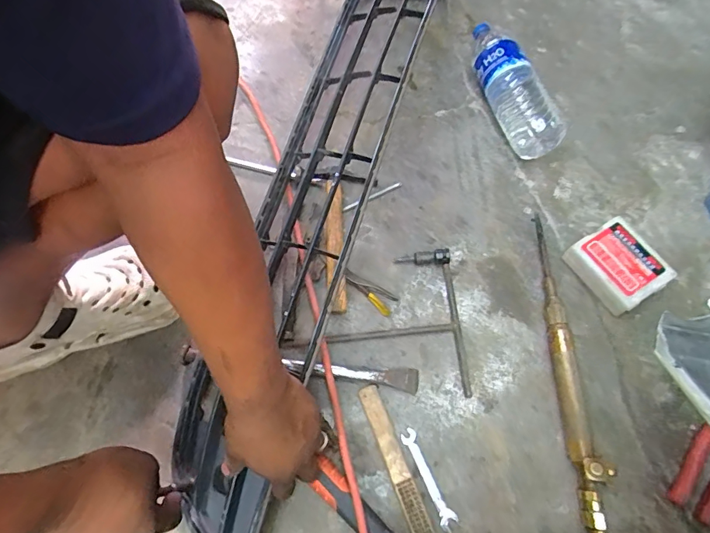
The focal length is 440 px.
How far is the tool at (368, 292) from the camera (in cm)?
60.9
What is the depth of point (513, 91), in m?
0.667
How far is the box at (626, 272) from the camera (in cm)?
58.6
